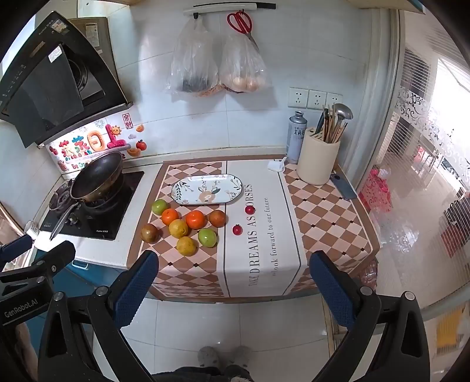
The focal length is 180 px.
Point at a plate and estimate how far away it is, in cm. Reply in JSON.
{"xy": [203, 189], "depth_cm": 72.0}
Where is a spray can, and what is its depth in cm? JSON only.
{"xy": [297, 124], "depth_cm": 67.2}
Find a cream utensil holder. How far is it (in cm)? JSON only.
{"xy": [317, 158], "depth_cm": 62.3}
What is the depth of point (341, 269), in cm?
53.9
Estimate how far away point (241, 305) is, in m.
1.082
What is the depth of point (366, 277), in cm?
83.9
